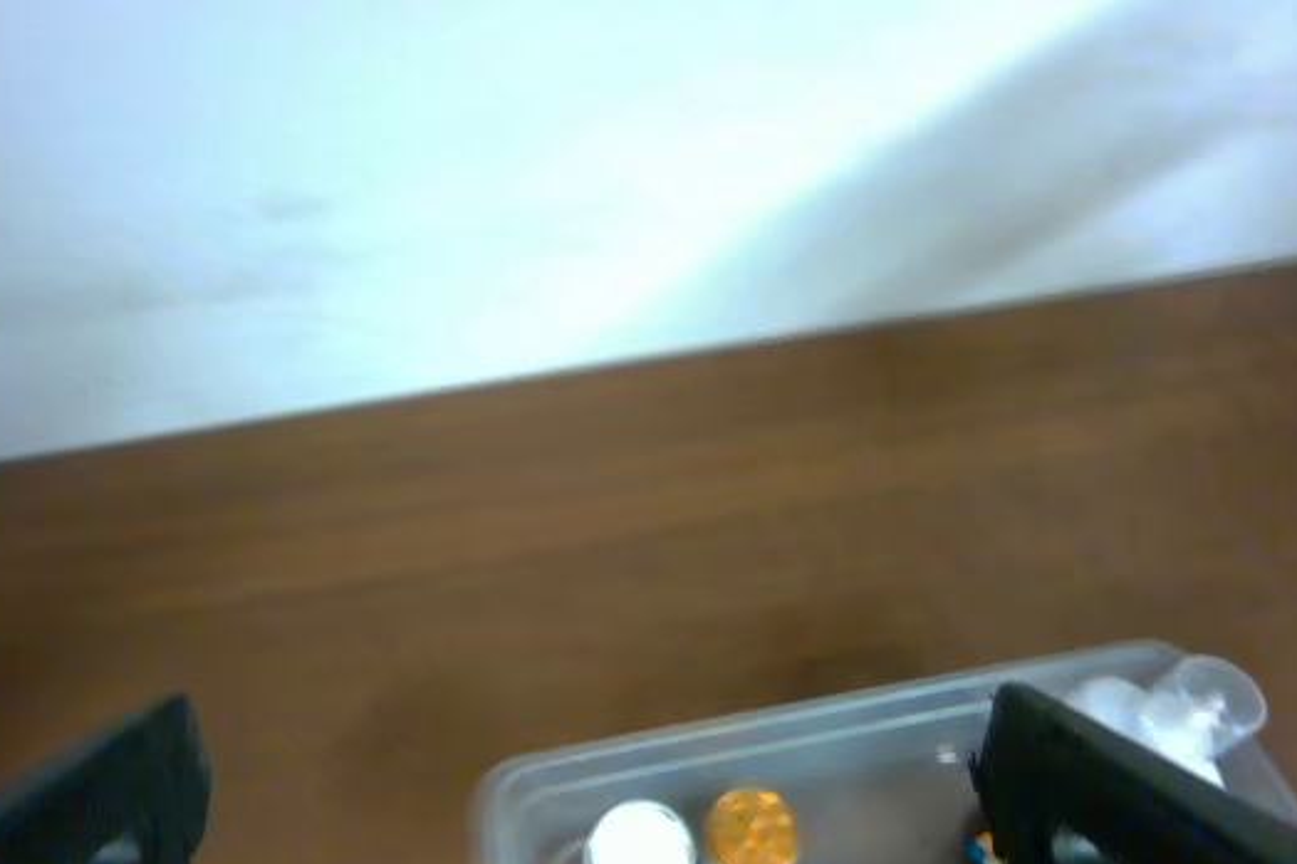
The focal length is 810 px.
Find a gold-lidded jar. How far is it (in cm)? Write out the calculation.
Pixel: (751, 828)
Opposite edges: (706, 839), (798, 839)
Size in pixels = 798 − 706 = 92 px
Actual size ≈ 4.1 cm
Depth = focal length × actual size / size in pixels = 810 × 4.1 / 92 = 36.1 cm
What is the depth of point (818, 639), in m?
0.471
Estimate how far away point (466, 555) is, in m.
0.519
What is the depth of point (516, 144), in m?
0.473
